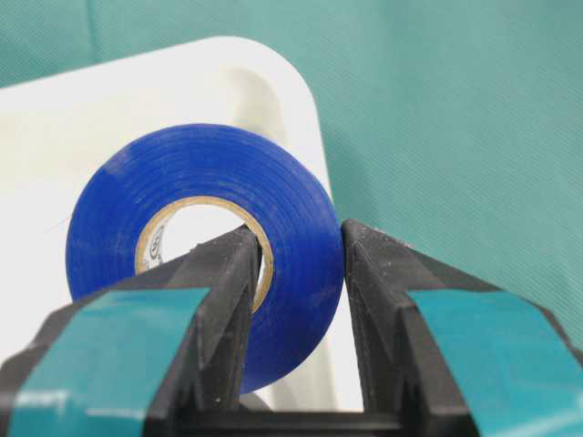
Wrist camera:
Estimate the distance between the camera and point [424, 297]. Round it. Reply in plain English.
Answer:
Looking through the camera, point [424, 297] is about 0.10 m away.
Estimate depth: point [109, 202]. Round it. Reply in plain English.
Answer:
The camera's distance to point [109, 202] comes out to 0.14 m.
Which is the more faraway one, point [294, 299] or point [550, 43]? Reply in plain English.
Answer:
Measured from the camera, the farther of point [294, 299] and point [550, 43] is point [550, 43].
For this image, is the camera closer to point [459, 335] or not, when compared with point [445, 252]?
Answer:
yes
Check whether the distance from the camera to point [470, 49] is below 0.4 m.
Answer:
yes
